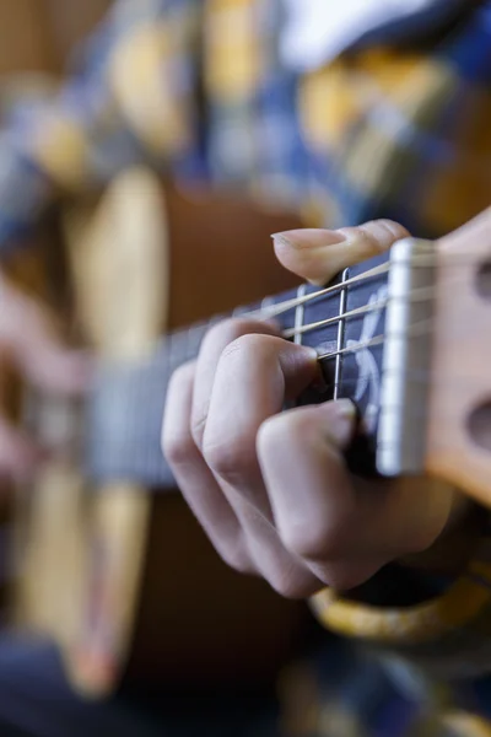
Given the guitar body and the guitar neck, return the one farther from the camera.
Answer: The guitar body
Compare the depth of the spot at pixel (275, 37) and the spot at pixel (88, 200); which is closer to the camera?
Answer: The spot at pixel (275, 37)
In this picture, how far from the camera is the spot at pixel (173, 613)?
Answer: About 25.3 in
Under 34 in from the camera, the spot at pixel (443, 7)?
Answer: Yes
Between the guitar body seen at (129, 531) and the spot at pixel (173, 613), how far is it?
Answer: About 1.7 in
